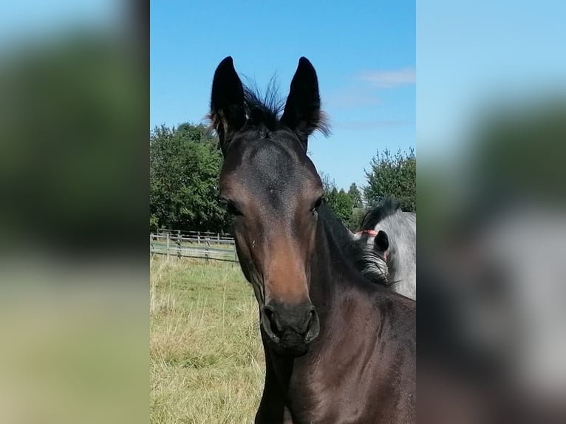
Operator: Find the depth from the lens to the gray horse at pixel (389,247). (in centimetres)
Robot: Its depth is about 409.8 cm.
